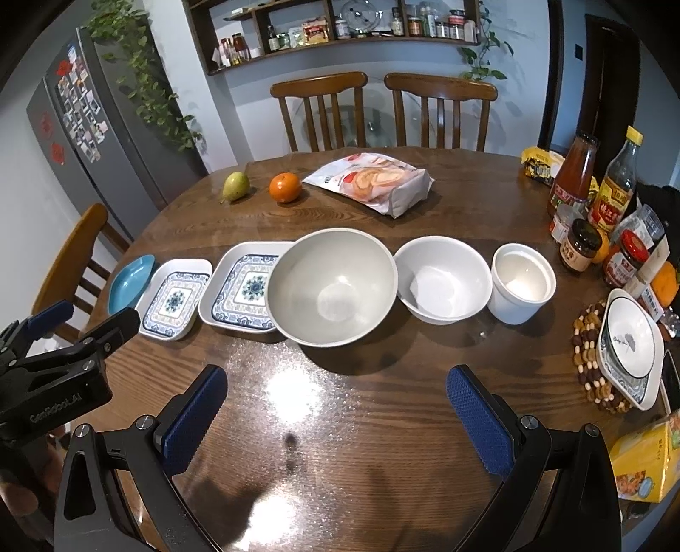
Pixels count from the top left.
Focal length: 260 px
Camera distance of the white cup located at (520, 283)? I need it in inches. Answer in JSON. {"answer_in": 11.1}
Distance of the small white bowl located at (443, 284) relative to the white cup located at (520, 283)? I need it in inches. Answer in JSON. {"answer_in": 4.3}
Depth of the point at (165, 203) from the viewer? I need it in inches. Answer in JSON. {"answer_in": 44.0}
